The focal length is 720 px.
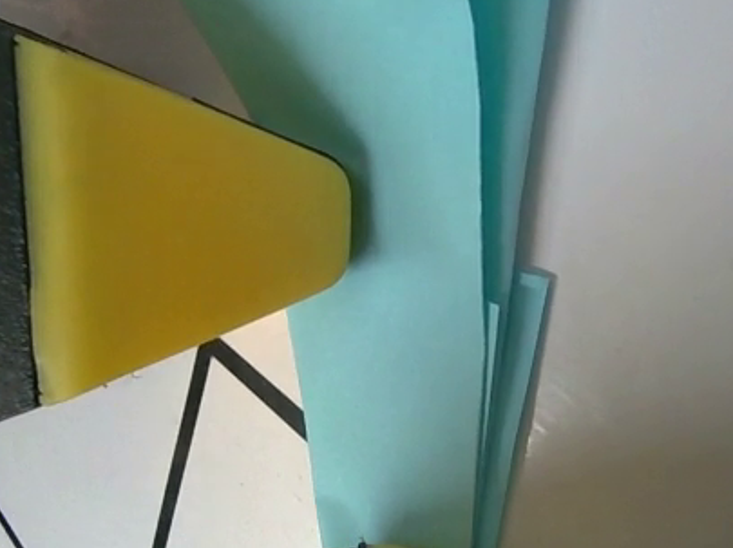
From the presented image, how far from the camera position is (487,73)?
0.254 feet

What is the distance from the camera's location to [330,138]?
95mm

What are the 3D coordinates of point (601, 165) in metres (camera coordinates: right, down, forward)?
(0.024, -0.011, 0.073)

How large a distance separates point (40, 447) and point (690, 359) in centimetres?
15.6

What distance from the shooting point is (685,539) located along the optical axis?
0.230 feet

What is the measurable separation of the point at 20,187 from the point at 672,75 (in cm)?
6.1

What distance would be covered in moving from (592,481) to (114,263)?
0.055m

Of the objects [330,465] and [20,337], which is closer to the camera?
[20,337]

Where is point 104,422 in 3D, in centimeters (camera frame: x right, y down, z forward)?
(-5.6, 3.2, 14.8)

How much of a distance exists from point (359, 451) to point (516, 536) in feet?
0.081

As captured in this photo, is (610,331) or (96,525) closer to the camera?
(610,331)

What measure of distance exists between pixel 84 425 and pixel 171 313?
0.316ft

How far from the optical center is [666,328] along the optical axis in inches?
2.76

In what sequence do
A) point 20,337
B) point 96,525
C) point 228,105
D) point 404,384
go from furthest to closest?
point 96,525 > point 228,105 > point 404,384 > point 20,337

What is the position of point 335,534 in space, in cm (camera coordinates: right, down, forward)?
(-0.4, 3.8, 10.2)

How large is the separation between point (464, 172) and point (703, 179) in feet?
0.081

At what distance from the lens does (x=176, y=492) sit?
132 millimetres

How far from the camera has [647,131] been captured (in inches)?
2.77

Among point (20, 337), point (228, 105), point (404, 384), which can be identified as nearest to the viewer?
point (20, 337)

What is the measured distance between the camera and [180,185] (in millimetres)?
73

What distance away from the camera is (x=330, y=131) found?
0.094 metres

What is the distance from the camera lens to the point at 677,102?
0.068 metres
